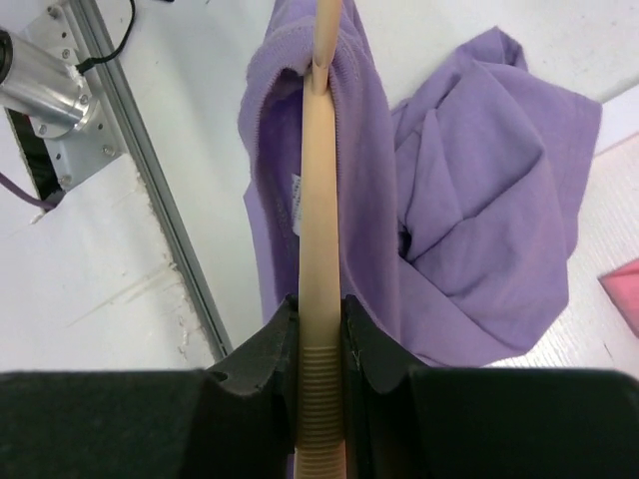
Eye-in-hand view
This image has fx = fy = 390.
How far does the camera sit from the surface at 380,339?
~98 mm
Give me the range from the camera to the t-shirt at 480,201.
~266 mm
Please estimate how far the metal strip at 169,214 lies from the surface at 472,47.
~304 mm
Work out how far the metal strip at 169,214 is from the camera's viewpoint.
~380 mm
